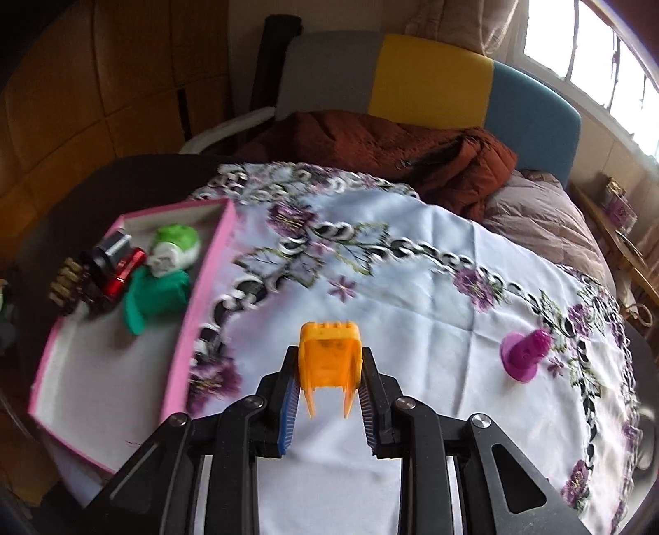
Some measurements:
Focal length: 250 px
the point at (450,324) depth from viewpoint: 22.0 centimeters
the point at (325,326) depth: 10.9 centimeters
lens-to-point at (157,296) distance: 17.9 centimeters
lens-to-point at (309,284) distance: 22.9 centimeters
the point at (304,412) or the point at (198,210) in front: The point at (304,412)
